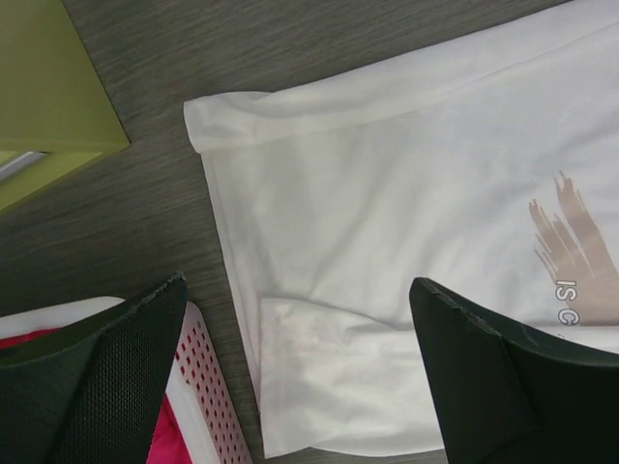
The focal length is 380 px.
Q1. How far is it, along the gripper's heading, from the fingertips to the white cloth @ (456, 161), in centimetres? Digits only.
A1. 12.1

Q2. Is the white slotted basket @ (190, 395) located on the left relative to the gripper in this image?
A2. yes

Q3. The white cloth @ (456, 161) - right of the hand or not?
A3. yes

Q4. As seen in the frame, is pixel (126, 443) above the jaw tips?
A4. no

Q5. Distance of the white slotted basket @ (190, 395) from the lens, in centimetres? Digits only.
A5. 22.1

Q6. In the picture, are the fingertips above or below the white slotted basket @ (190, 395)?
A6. above

